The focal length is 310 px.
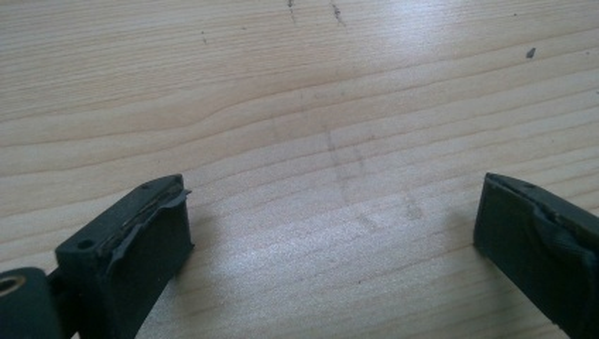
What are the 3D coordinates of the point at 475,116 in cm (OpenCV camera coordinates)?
(7.0, -2.1, 12.0)

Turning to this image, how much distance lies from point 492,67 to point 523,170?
4.9 centimetres

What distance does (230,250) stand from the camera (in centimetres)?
10.0

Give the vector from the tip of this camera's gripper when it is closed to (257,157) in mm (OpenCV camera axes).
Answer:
(-26, -11, 1)

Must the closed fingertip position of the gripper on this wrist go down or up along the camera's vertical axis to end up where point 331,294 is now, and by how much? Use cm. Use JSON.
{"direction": "down", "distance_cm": 3.3}

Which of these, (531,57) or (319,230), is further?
(531,57)

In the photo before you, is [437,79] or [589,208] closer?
[589,208]

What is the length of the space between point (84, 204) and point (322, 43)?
0.372 feet

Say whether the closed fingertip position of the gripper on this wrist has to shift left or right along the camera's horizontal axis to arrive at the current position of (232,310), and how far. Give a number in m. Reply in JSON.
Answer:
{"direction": "left", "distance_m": 0.031}

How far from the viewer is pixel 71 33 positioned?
141 mm

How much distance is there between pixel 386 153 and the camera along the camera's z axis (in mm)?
114

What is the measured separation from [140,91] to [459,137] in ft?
0.42

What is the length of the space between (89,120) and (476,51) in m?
0.17

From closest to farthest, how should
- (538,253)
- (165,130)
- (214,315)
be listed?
(538,253)
(214,315)
(165,130)

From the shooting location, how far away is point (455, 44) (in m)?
0.14

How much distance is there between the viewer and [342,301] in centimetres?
9.4

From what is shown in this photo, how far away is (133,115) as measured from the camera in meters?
0.12

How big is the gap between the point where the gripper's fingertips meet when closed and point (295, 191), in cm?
1.2

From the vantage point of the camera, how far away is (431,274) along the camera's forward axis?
0.10 metres

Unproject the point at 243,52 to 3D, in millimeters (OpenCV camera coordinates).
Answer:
(-24, -51, 134)

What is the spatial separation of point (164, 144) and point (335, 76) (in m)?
0.07

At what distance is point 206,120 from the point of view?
0.12 m

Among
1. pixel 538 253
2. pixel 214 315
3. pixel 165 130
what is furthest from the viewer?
pixel 165 130

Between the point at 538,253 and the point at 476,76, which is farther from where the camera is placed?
the point at 476,76

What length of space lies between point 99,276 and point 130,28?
128 mm

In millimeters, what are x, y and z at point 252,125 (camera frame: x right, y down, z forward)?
(-18, -17, 118)

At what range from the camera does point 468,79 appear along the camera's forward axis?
0.13 m
